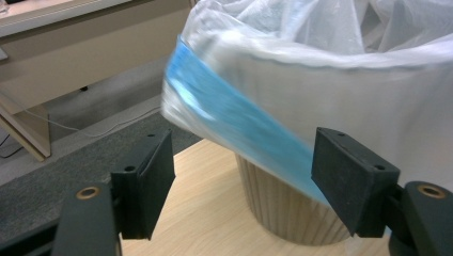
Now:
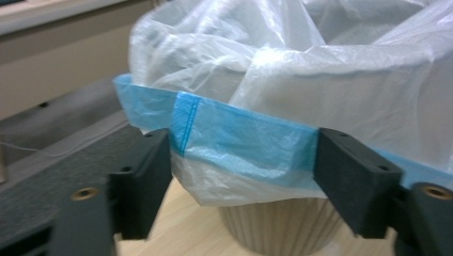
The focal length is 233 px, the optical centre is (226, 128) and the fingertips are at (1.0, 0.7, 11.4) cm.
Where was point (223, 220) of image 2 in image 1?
[249, 204]
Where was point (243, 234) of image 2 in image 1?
[267, 219]
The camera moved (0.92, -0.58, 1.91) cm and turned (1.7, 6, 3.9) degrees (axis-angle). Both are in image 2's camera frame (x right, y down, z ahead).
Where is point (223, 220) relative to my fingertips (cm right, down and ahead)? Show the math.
Same point in image 1: (249, 204)
Lens distortion: small
Corrected for the turn = (249, 204) rotated by (-1.7, -6, -3.9) degrees = (230, 210)
Shift in y = 210 - 220 = -10 px
Pixels from centre = 210 - 128 = 82 px
Depth = (focal length · move down - pixels from centre · move ahead) / shift = (233 · (-0.58) - 82 · 1.91) / (-10) = (-135.14 - 156.62) / (-10) = -291.76 / (-10) = 29.2 cm
Right of the camera = (x - centre x) · depth / focal length = (223 - 226) · 29.2 / 233 = -0.4 cm
Down from the camera = (y - centre y) · depth / focal length = (220 - 128) · 29.2 / 233 = 11.5 cm
Offset = (right, down, depth) - fingertips = (-0.4, 11.5, 29.2) - (1.0, 0.7, 11.4) = (-1.4, 10.8, 17.8) cm
Between the fingers? no
